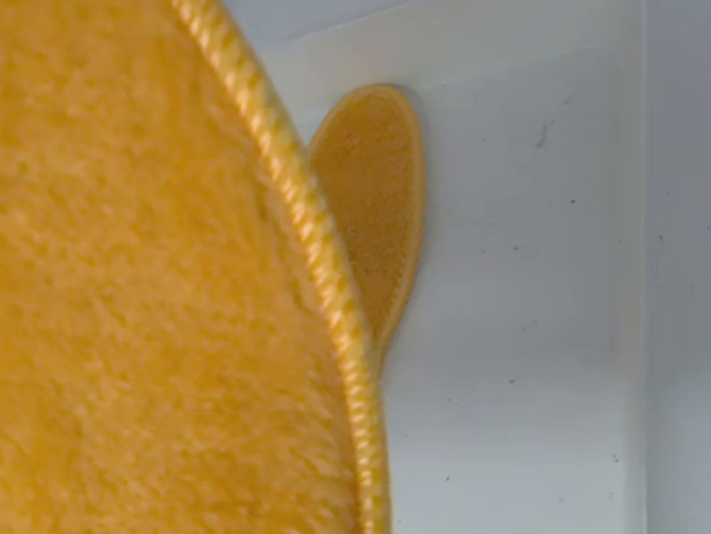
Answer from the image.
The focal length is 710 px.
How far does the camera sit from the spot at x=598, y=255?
303 mm

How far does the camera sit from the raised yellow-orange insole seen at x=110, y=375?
94 mm

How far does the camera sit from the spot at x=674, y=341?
282 mm

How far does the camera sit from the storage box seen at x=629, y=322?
290 mm

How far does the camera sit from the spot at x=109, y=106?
98 mm

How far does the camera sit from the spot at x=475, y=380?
298 mm

